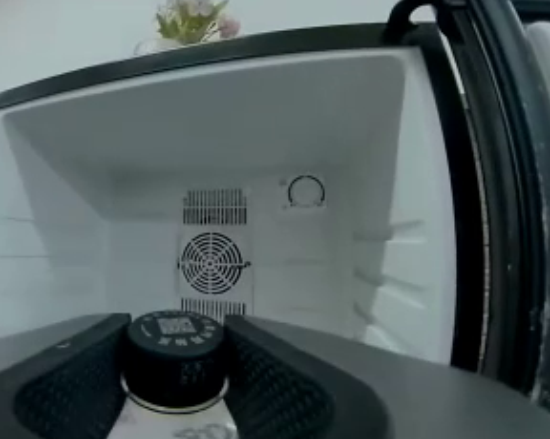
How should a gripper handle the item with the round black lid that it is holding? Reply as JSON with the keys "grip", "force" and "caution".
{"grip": "hold the sides of the black lid between both fingers", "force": "firm but gentle", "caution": "keep it upright and avoid twisting the lid"}

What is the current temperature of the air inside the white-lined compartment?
I can't tell the air temperature from the photo.

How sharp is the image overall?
Rather soft and slightly blurry

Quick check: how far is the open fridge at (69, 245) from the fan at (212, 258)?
~0.19 meters

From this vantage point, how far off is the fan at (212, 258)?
~0.37 meters

